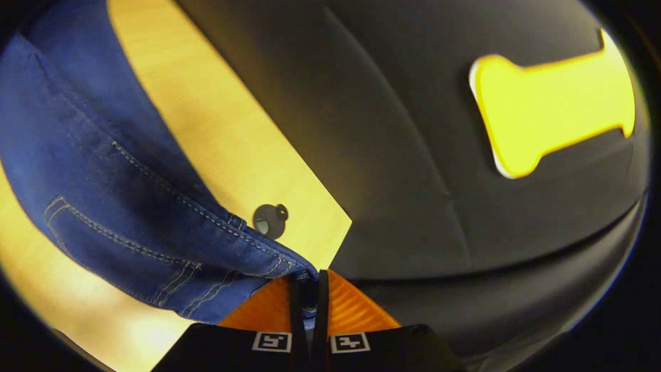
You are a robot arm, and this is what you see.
- What distance separates the surface at <382, 97> from the surface at <367, 234>? Reply in plain English.
- About 303 millimetres.
- Less than 200 millimetres from the camera: is that where the surface at <260, 83> is?
- No
- which is deeper the surface at <367, 234> or the surface at <270, 144>
Reply in plain English.
- the surface at <367, 234>
- Tell me: the surface at <445, 18> or the surface at <382, 97>, which is nearer the camera? Reply in plain English.
- The surface at <445, 18> is in front.
